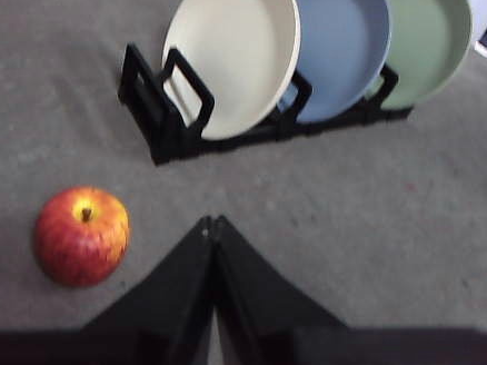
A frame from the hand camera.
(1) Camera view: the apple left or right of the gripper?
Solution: left
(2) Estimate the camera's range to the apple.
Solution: 14.9 inches
